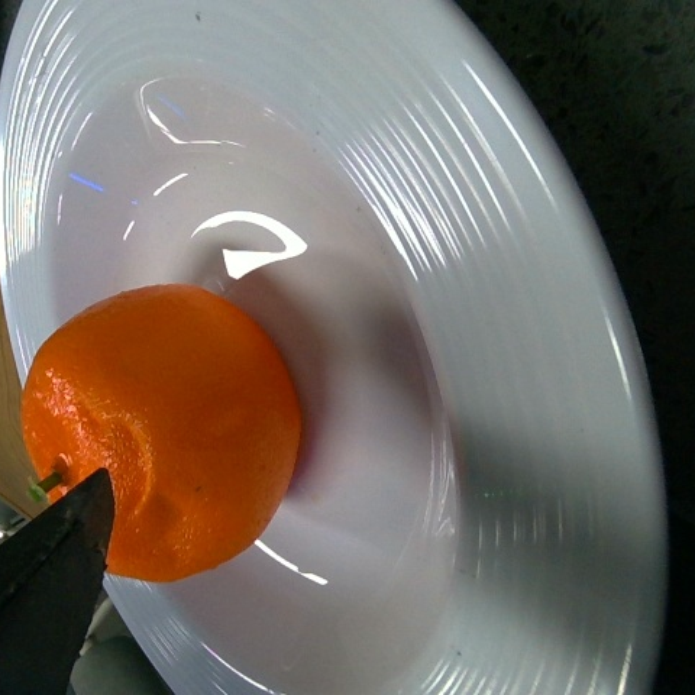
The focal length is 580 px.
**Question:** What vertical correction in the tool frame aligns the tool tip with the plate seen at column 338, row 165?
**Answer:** up: 5.0 cm

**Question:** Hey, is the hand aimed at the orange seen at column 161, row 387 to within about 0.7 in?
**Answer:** no

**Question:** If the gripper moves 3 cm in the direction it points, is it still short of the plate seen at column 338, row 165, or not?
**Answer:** no

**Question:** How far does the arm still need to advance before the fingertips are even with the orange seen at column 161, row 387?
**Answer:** 2.6 cm

